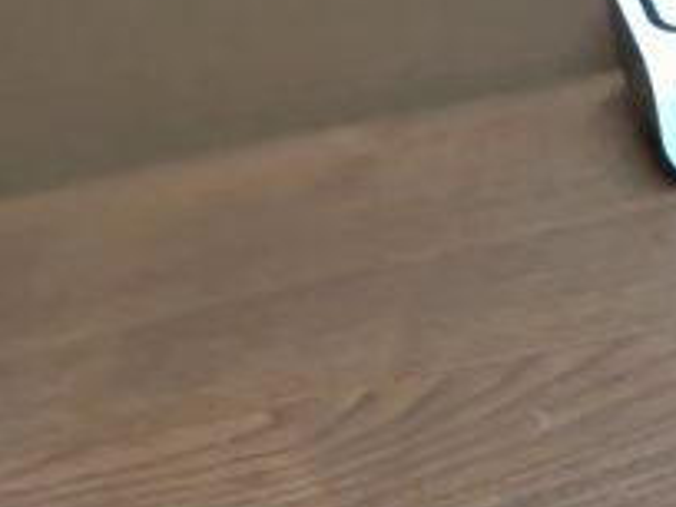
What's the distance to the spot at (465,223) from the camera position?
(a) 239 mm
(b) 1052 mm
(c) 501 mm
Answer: (c)
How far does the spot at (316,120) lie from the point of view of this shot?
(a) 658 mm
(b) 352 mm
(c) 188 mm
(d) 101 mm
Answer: (a)
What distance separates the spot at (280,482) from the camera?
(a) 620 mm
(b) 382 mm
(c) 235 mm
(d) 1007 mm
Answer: (b)
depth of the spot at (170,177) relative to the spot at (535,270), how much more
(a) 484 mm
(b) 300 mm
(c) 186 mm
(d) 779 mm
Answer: (c)
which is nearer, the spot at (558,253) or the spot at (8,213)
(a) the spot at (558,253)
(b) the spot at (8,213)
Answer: (a)
